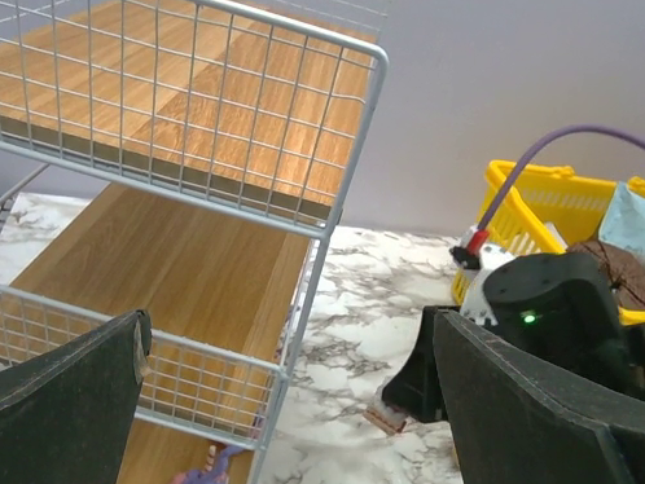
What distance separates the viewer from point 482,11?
2.505 feet

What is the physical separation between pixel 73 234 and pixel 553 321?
0.355 m

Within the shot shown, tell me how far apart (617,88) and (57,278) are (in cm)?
92.0

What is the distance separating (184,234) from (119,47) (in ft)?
0.573

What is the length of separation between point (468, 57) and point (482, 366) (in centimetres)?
78.8

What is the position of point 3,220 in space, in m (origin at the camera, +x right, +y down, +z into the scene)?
(-0.475, -0.032, 0.739)

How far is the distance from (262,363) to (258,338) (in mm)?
98

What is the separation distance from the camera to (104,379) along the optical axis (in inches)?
4.60

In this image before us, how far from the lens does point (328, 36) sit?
0.169m

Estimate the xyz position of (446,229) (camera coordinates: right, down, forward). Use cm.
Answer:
(24.6, -2.4, 101.9)

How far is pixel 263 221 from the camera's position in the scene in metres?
0.214

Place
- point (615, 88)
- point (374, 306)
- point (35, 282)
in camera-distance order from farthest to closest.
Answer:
point (615, 88), point (374, 306), point (35, 282)

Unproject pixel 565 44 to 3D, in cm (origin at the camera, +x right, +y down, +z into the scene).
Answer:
(38.5, -31.3, 81.7)

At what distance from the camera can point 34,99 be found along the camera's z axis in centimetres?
22.0

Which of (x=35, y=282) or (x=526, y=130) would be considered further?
(x=526, y=130)

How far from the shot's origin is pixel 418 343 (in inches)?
17.52

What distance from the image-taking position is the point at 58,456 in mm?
95

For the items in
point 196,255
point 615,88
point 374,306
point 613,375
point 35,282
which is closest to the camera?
point 613,375

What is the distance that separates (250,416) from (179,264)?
14.3 centimetres

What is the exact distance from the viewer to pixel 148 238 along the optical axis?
0.414m

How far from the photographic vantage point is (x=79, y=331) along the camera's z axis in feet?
1.071

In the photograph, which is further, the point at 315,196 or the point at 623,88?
the point at 623,88

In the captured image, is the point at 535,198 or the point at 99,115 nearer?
the point at 99,115
